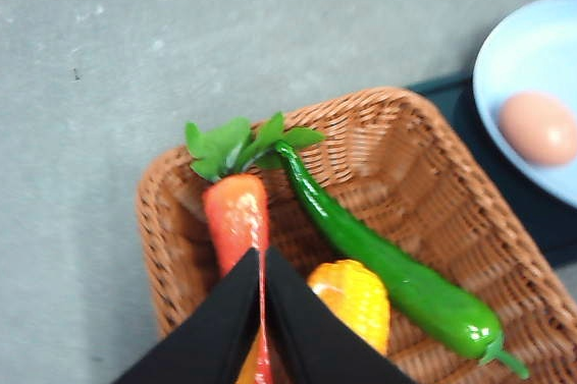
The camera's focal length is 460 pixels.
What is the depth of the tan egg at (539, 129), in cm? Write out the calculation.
Real span: about 4.9 cm
Endpoints: (517, 152), (564, 105)
Span in the image = sqrt((564 - 517)^2 + (152 - 105)^2) = 66 px
Depth = focal length * real span / span in the image = 460 * 4.9 / 66 = 34.2 cm
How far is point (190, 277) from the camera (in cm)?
26.1
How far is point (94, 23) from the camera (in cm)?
46.4
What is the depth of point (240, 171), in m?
0.28
